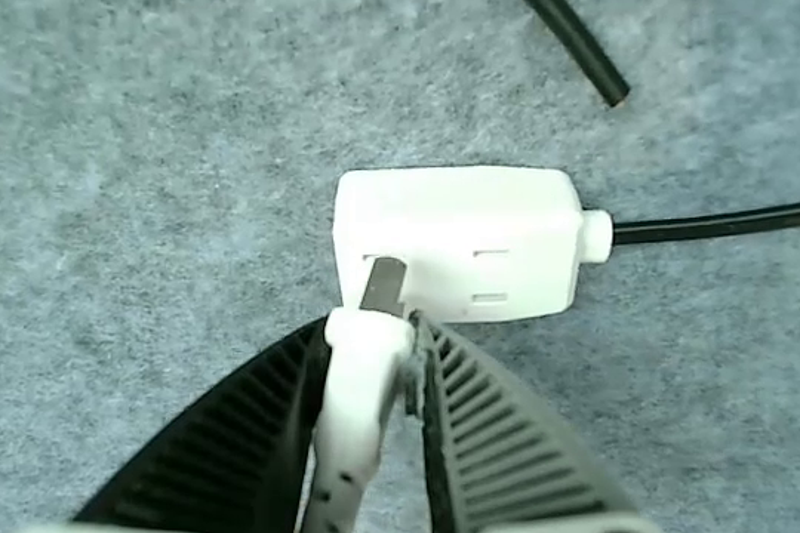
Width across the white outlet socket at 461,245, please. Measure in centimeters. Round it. 3cm
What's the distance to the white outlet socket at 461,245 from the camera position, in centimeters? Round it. 13cm
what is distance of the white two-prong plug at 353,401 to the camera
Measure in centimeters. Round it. 11cm
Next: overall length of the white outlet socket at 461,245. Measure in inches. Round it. 2in
